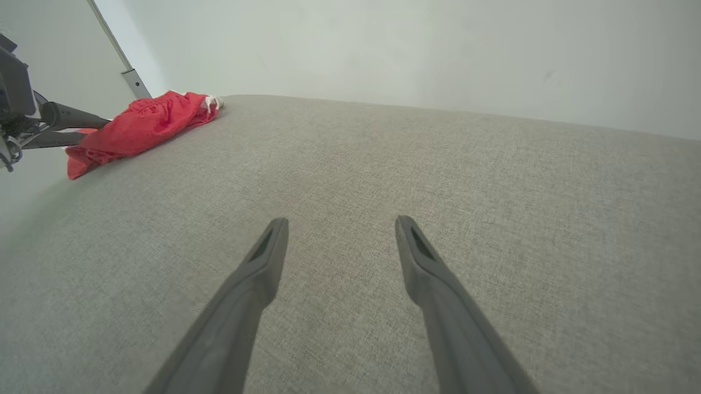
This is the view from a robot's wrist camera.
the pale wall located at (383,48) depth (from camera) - 17.9 inches.
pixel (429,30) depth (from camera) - 15.8 inches.
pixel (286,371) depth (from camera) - 4.7 inches.
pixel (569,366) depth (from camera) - 3.9 inches.
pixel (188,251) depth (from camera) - 7.3 inches.
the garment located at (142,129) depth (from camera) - 12.6 inches.
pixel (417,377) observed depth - 4.2 inches.
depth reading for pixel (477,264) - 5.5 inches.
